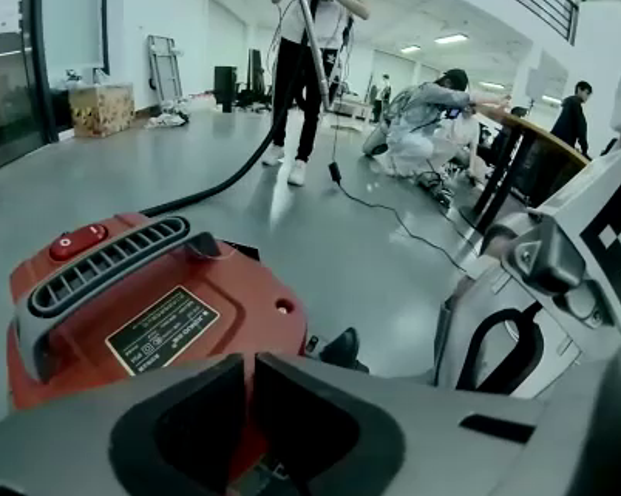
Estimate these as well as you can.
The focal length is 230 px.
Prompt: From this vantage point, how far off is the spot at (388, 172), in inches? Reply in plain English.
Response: Looking through the camera, the spot at (388, 172) is about 80.5 in away.

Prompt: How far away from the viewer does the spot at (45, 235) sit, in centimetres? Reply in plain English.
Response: From the lens, the spot at (45, 235) is about 54.7 cm away.

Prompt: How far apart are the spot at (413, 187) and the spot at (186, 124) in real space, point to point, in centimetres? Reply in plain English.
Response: The spot at (413, 187) and the spot at (186, 124) are 246.3 cm apart.

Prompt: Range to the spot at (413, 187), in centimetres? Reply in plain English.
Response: The spot at (413, 187) has a depth from the camera of 196.3 cm.

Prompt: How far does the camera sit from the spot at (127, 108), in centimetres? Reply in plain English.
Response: Relative to the camera, the spot at (127, 108) sits at a depth of 173.6 cm.

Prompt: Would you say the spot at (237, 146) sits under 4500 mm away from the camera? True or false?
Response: true

